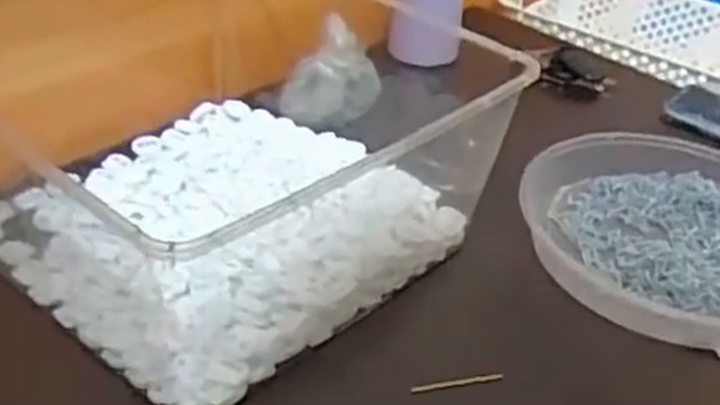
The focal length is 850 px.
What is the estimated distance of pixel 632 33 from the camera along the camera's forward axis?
3.656ft

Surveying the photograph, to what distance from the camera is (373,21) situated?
2.884 ft

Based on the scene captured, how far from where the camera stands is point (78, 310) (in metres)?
0.518

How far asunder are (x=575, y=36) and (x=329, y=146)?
1.373ft

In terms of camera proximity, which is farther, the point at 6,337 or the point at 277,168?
the point at 277,168

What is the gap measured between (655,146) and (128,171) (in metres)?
0.424

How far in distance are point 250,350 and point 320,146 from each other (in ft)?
0.735

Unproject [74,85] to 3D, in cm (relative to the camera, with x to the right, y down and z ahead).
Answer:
(-23.4, -9.6, 72.3)

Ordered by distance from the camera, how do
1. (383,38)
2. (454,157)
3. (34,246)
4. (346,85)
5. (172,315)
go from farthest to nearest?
(383,38), (346,85), (454,157), (34,246), (172,315)

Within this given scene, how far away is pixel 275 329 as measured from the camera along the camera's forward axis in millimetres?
501

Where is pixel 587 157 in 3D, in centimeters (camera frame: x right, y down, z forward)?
(18.6, -3.7, 68.6)

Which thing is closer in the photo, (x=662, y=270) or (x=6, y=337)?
(x=6, y=337)

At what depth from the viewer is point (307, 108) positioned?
0.709 metres

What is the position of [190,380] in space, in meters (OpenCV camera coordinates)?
(-0.093, 0.098, 0.476)

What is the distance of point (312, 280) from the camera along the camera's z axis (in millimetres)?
511

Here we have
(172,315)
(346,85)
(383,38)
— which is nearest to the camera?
(172,315)

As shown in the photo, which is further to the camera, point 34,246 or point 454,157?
point 454,157

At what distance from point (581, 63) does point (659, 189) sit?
0.239 m

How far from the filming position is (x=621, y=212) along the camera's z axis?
662 millimetres

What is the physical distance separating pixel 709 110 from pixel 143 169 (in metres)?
0.511

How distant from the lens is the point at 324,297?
50.6 cm

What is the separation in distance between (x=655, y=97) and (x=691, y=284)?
1.056ft

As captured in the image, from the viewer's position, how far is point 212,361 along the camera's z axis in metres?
0.479
